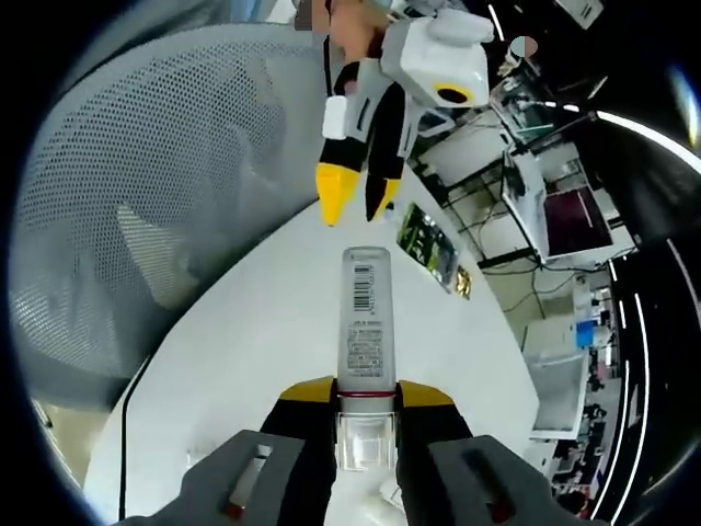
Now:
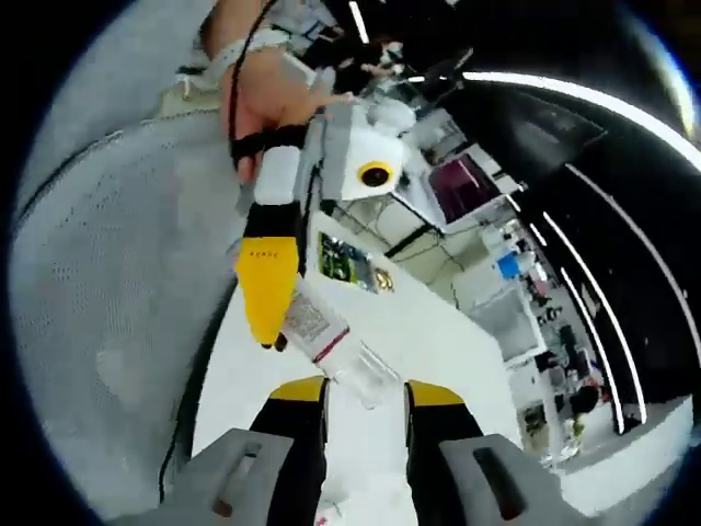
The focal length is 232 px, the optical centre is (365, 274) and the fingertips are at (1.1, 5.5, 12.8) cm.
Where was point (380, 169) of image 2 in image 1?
[458, 92]
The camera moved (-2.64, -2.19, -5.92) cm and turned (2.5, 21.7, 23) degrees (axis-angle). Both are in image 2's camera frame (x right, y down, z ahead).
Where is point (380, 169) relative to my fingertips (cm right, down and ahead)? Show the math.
Same point in image 1: (458, 92)
Lens distortion: too large to triangulate
Depth ≈ 15.9 cm
Right of the camera ≈ 1.1 cm
Down from the camera ≈ -7.8 cm
Offset = (right, down, depth) − fingertips = (1.1, -7.8, 15.9) − (1.1, 5.5, 12.8) = (0.0, -13.3, 3.1) cm
Between the fingers? no
